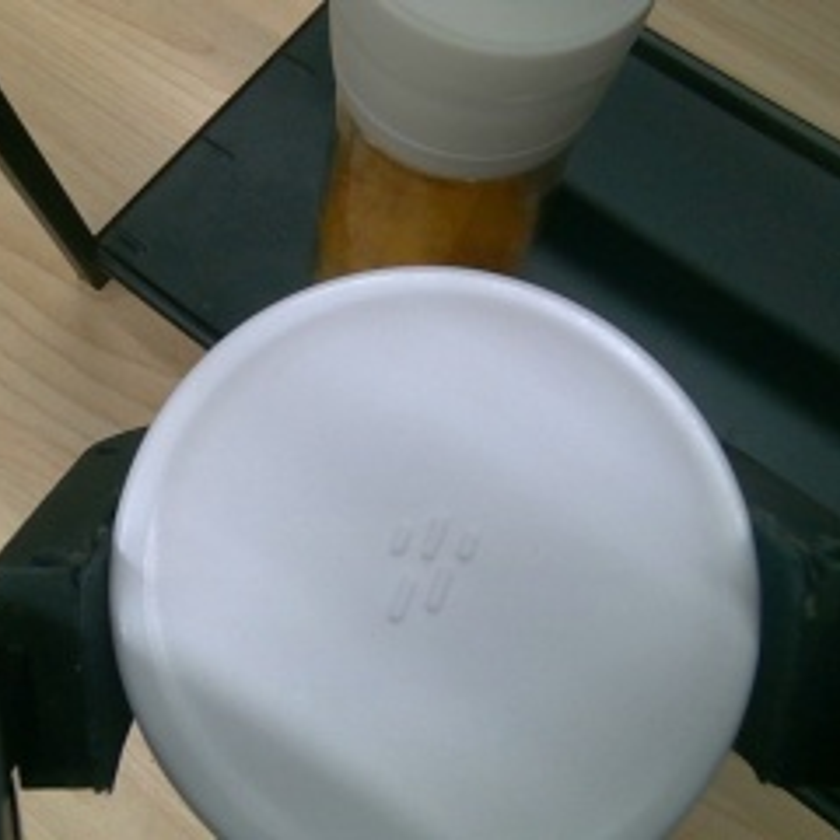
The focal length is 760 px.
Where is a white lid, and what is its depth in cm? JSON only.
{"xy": [474, 78], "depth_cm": 12.3}
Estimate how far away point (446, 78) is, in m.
0.124
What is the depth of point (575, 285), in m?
0.257
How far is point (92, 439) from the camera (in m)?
0.257
